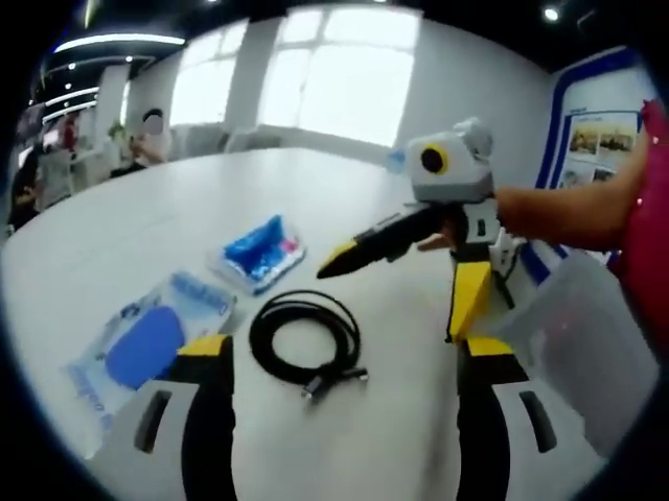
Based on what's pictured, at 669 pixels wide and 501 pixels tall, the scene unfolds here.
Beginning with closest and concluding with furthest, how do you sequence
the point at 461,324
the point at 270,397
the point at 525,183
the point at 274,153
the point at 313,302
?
the point at 461,324, the point at 270,397, the point at 313,302, the point at 274,153, the point at 525,183

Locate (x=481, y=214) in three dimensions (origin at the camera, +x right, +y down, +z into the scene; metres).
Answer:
(0.108, -0.024, 0.149)

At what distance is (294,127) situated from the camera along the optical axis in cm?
227.3

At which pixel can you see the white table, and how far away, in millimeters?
(157, 224), 321 millimeters

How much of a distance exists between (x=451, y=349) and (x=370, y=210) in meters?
0.454

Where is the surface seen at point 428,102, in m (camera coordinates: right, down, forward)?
(0.848, -1.430, 1.780)

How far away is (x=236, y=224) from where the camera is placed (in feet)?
1.273

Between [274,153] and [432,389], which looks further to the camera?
[274,153]

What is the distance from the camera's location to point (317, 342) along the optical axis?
0.210 meters

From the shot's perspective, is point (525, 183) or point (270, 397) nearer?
point (270, 397)

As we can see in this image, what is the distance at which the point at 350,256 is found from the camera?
203 mm

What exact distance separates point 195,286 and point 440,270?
0.395 meters

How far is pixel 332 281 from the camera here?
0.306 metres

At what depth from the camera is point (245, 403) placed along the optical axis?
0.134 metres

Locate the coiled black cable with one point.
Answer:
[304, 340]

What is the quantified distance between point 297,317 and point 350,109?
93.12 inches

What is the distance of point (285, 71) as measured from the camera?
2001 mm

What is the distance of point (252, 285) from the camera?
0.827 ft

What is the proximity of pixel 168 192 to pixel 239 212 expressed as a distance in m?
0.277
